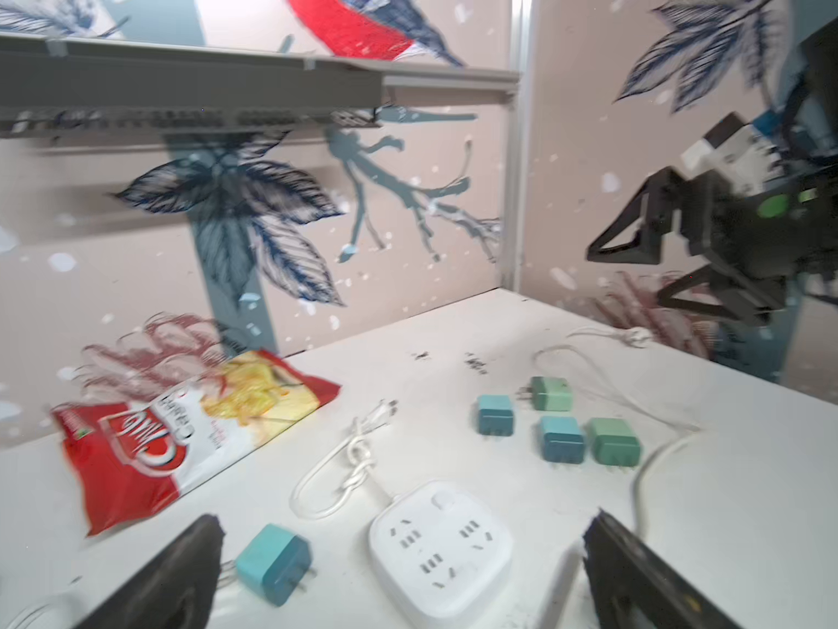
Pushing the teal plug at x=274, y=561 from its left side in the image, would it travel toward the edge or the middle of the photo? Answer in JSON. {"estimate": "the middle"}
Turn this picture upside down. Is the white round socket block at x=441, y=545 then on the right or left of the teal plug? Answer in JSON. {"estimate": "left"}
